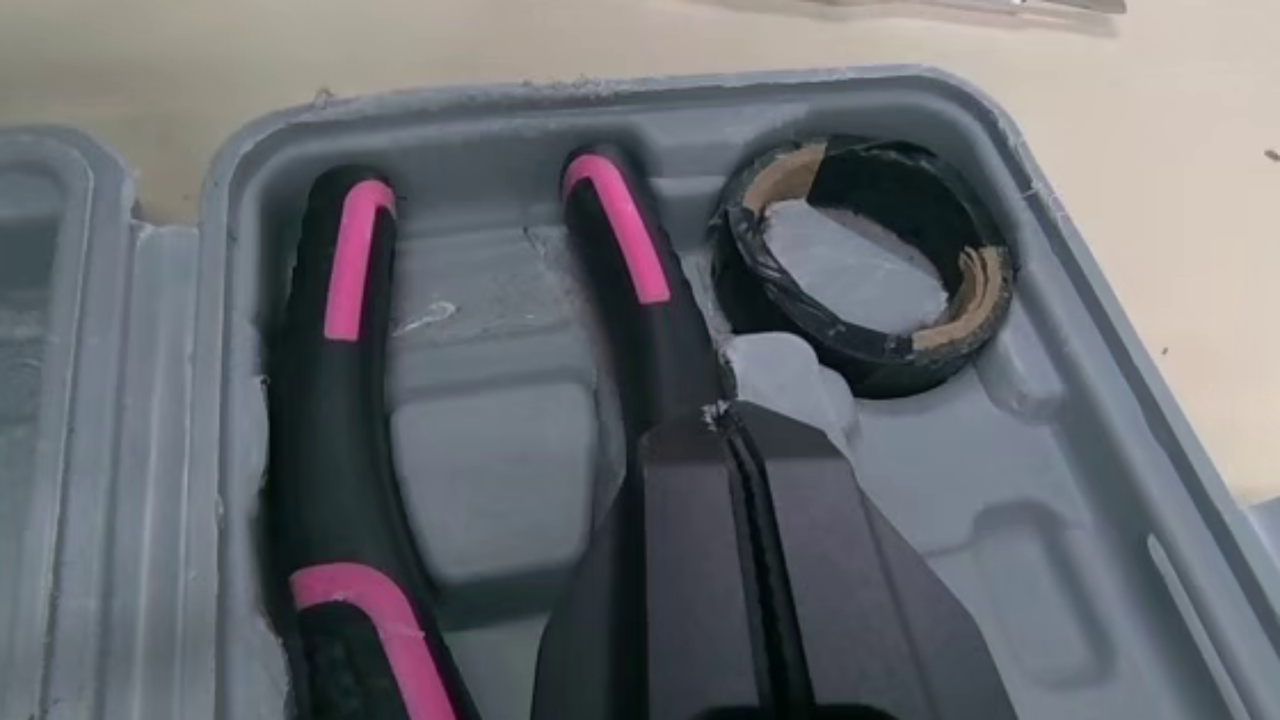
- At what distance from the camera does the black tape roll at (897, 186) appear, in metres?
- 0.143m
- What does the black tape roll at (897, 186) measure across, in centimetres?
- 4.5cm
